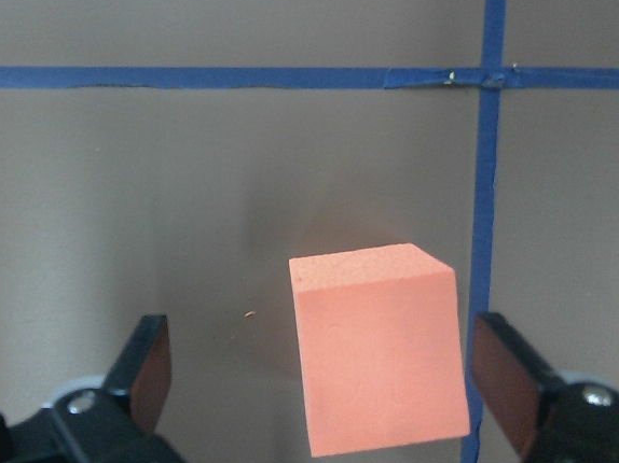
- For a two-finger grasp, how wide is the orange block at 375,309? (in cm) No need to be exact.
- ~6 centimetres.
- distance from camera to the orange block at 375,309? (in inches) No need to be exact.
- ~7 inches.
